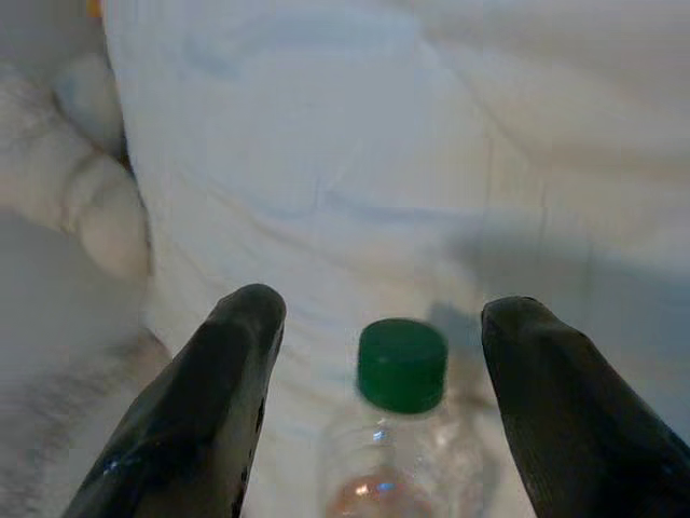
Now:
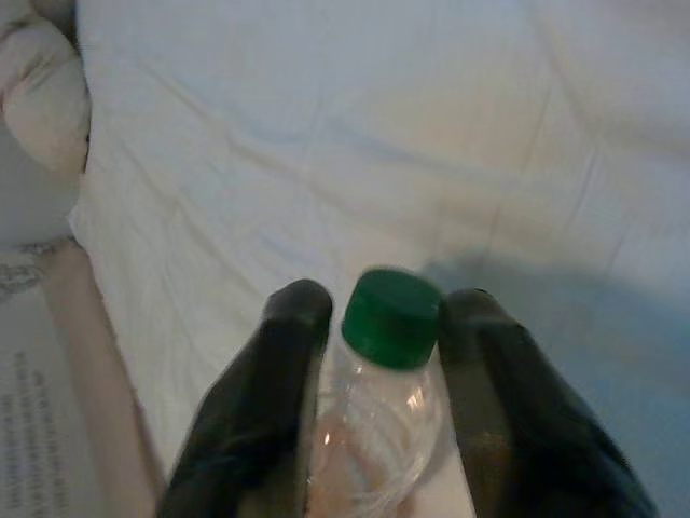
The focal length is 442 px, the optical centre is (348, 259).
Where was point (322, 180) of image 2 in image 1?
[329, 246]
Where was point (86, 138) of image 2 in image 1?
[147, 244]
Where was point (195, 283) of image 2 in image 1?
hidden
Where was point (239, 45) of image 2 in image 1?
[245, 143]
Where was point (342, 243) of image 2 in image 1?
[356, 300]
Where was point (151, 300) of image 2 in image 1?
hidden
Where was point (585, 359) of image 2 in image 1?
hidden
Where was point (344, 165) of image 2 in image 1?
[342, 229]
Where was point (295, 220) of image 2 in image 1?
[316, 286]
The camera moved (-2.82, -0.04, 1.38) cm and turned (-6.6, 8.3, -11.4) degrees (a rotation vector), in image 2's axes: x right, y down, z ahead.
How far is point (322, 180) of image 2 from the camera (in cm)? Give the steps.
Same point in image 1: (329, 246)
Lens distortion: small
Corrected for the turn = (329, 246) rotated by (6.6, -8.3, 11.4) degrees = (272, 184)
Disparity in x = 272 - 322 = -50 px
Pixels from centre = 272 - 348 = -76 px
Depth = (focal length · move right - pixels from centre · move ahead) / disparity = (442 · (-2.82) - (-76) · 1.38) / (-50) = (-1246.44 - (-104.88)) / (-50) = -1141.56 / (-50) = 22.8 cm
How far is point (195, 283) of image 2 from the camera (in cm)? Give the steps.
Same point in image 1: hidden, so can't triangulate
Depth by eye ≈ 41.2 cm
